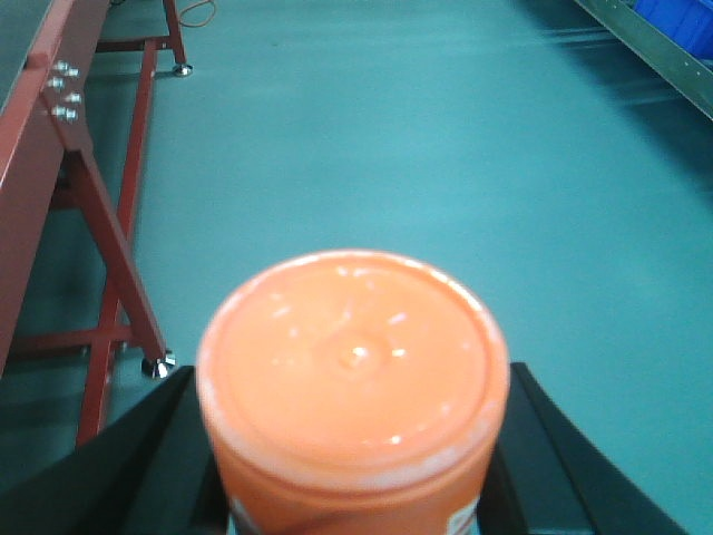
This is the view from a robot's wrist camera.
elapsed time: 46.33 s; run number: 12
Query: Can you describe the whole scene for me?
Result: A shiny, round-topped orange object fills the lower middle of the view, with dark gripper parts on either side of it. Below is a smooth blue-green floor. A red metal frame with bolts and feet stands on the left, and part of something blue shows in the top right corner.
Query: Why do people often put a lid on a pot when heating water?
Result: A lid keeps heat and steam in, so the water boils sooner.
Query: What's the depth of the spot at <665, 460> in this frame, in m?
Result: The scene depth at the spot at <665, 460> is 1.15 m.
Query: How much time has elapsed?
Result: 46.33 s
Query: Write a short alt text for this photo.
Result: A round orange object is held close to the camera above a green floor, with a red metal frame to the left.
Query: What's nearer the camera in this picture, the orange cylinder @ <353, 358> or the spot at <529, 164>?
Result: Of the orange cylinder @ <353, 358> and the spot at <529, 164>, nearest the camera position is the orange cylinder @ <353, 358>.
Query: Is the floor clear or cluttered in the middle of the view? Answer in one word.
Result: Clear
